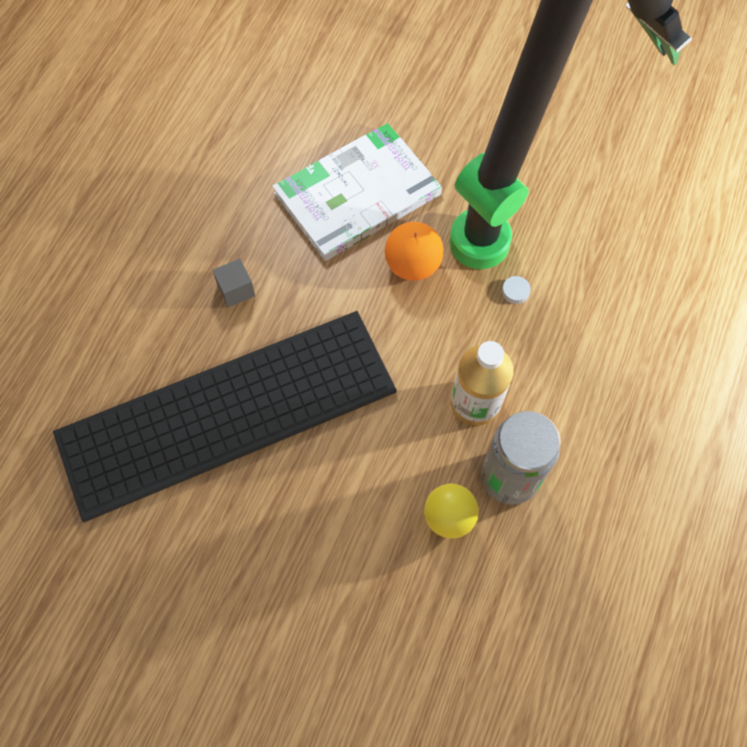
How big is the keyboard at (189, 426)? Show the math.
True size ≈ 43.2 cm
Opposite edges: (67, 477), (376, 349)
Size in pixels = √((376 - 67)² + (477 - 349)²) = 334 px
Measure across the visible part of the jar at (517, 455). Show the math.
True size ≈ 7.4 cm
Opposite edges: (492, 439), (547, 475)
Size in pixels = √((547 - 492)² + (475 - 439)²) = 66 px
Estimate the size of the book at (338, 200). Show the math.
True size ≈ 20.8 cm
Opposite edges: (297, 224), (415, 156)
Size in pixels = √((415 - 297)² + (224 - 156)²) = 136 px
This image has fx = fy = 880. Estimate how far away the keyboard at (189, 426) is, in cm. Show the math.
Depth = focal length · true size / size in pixels = 880 · 43.2 / 334 = 113.8 cm
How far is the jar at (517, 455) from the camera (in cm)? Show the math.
Depth = focal length · true size / size in pixels = 880 · 7.4 / 66 = 98.7 cm
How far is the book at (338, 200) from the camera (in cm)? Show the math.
Depth = focal length · true size / size in pixels = 880 · 20.8 / 136 = 134.6 cm
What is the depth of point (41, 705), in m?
1.032
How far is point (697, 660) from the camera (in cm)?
105.7
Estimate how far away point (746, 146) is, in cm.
135.3
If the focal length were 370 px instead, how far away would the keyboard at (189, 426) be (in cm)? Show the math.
Depth = focal length · true size / size in pixels = 370 · 43.2 / 334 = 47.9 cm
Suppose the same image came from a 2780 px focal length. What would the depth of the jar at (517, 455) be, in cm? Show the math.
Depth = focal length · true size / size in pixels = 2780 · 7.4 / 66 = 311.7 cm
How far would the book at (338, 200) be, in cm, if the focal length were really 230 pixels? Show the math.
Depth = focal length · true size / size in pixels = 230 · 20.8 / 136 = 35.2 cm
